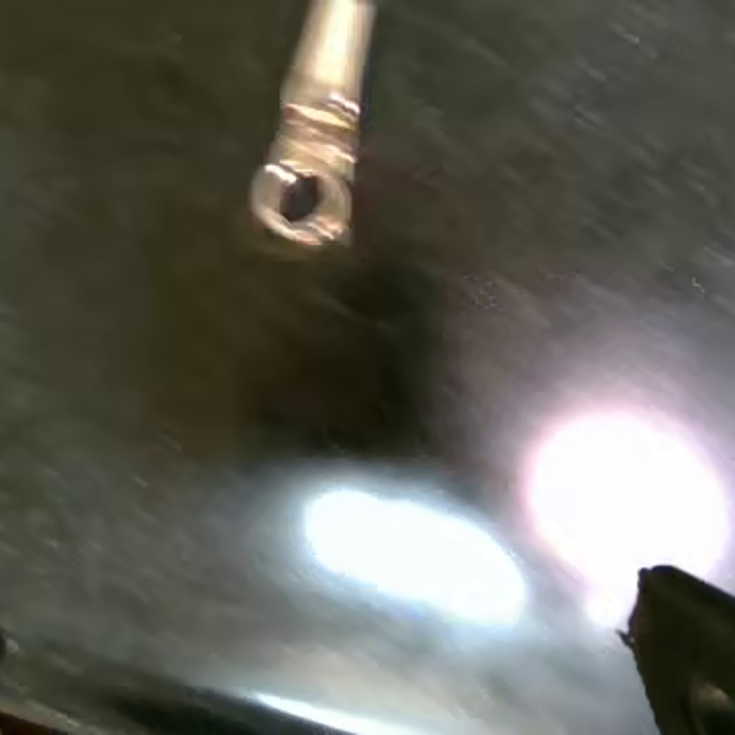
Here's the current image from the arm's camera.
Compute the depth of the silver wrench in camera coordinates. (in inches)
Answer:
7.0
